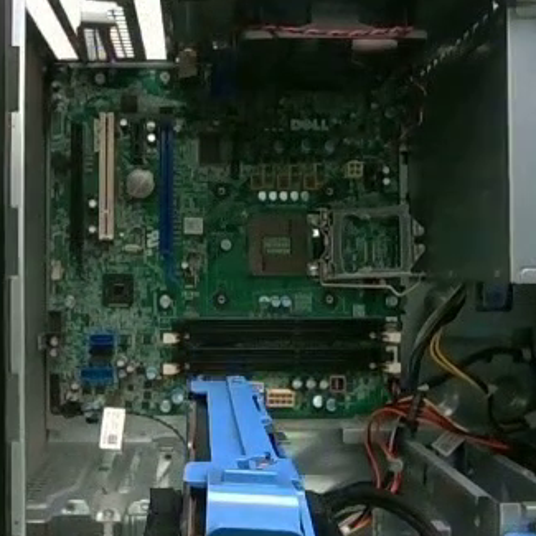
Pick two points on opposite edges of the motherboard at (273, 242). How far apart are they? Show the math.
Real size ≈ 24.3 cm
Opposite edges: (50, 242), (411, 242)
Size in the image = 411 - 50 = 361 px
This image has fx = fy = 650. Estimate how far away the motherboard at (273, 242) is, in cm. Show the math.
Distance from the camera = focal length * real size / size in the image = 650 * 24.3 / 361 = 43.8 cm
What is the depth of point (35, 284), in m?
0.409
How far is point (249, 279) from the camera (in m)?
0.452
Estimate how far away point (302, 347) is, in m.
0.447
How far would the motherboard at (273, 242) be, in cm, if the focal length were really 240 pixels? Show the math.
Distance from the camera = focal length * real size / size in the image = 240 * 24.3 / 361 = 16.2 cm
